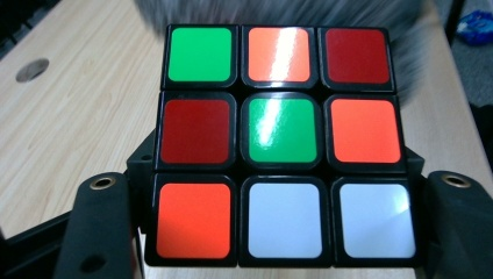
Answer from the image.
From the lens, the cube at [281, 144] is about 7 centimetres away.
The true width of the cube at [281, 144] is 2 centimetres.
